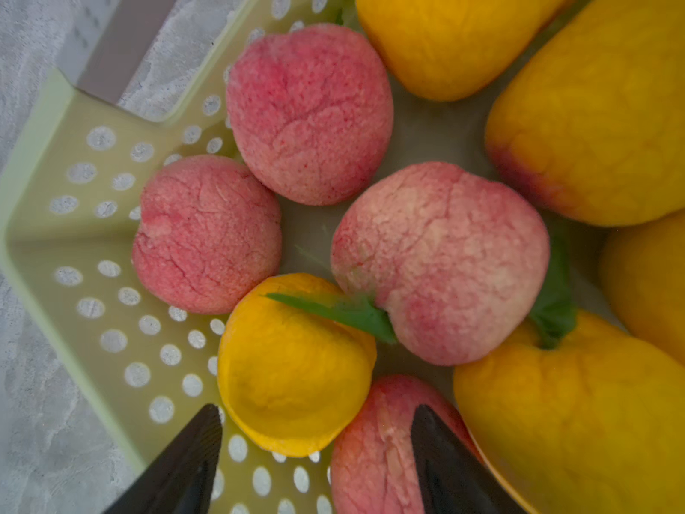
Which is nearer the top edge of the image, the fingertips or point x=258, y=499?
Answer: the fingertips
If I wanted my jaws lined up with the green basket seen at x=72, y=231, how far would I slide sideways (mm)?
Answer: 99 to the left
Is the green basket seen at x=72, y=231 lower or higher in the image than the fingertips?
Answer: higher
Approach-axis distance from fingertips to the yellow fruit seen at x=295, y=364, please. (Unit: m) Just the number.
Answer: 0.010
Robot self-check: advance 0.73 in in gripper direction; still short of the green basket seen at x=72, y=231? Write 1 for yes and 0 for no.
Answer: 1
